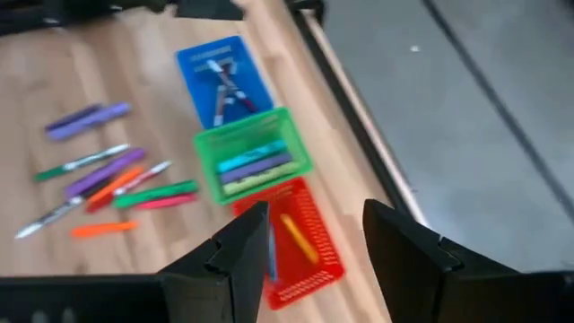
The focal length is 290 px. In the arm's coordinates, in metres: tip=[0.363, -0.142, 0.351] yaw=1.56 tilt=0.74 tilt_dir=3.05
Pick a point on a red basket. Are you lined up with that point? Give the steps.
Red basket: pixel (296, 242)
Spot straight below the gripper: (282, 259)
Offset right in the image ~ 0.022 m
Offset up in the image ~ 0.025 m
Image right, in the arm's axes = (cos(yaw), sin(yaw)) = (cos(1.56), sin(1.56)) = (0.011, 1.000)
Image up, in the arm's axes = (-sin(yaw), cos(yaw)) = (-1.000, 0.011)
Move = offset right * image right + offset up * image up = 0.022 * (0.011, 1.000) + 0.025 * (-1.000, 0.011) = (-0.025, 0.022) m
New position = tip + move = (0.363, -0.142) + (-0.025, 0.022) = (0.338, -0.120) m
Distance to move = sqrt((-0.025)**2 + 0.022**2) = 0.033 m
Lined up (within 0.02 m)? 0.033 >= 0.02, so no
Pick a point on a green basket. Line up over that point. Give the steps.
Green basket: pixel (253, 156)
Spot straight below the gripper: (282, 259)
Offset right in the image ~ -0.050 m
Offset up in the image ~ 0.156 m
Image right, in the arm's axes = (cos(yaw), sin(yaw)) = (cos(1.56), sin(1.56)) = (0.011, 1.000)
Image up, in the arm's axes = (-sin(yaw), cos(yaw)) = (-1.000, 0.011)
Move = offset right * image right + offset up * image up = -0.050 * (0.011, 1.000) + 0.156 * (-1.000, 0.011) = (-0.157, -0.048) m
New position = tip + move = (0.363, -0.142) + (-0.157, -0.048) = (0.206, -0.190) m
Distance to move = sqrt((-0.157)**2 + (-0.048)**2) = 0.164 m
Already lined up (within 0.02 m)? 0.164 >= 0.02, so no
